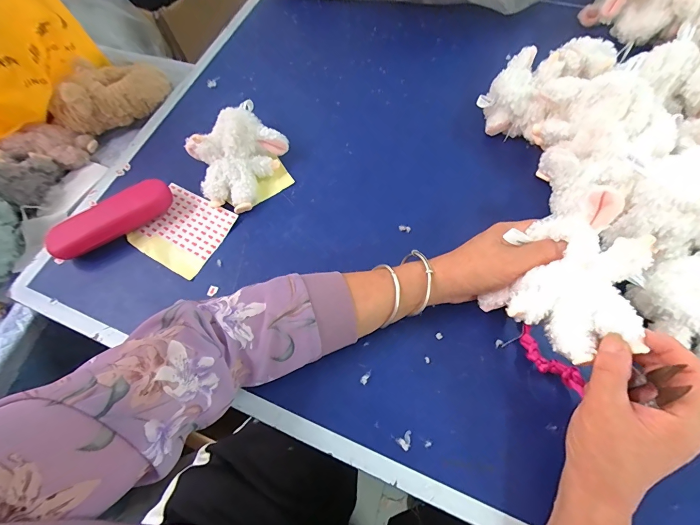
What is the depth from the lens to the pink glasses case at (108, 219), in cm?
43.0
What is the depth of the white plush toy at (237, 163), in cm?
45.7
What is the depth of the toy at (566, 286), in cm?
30.6
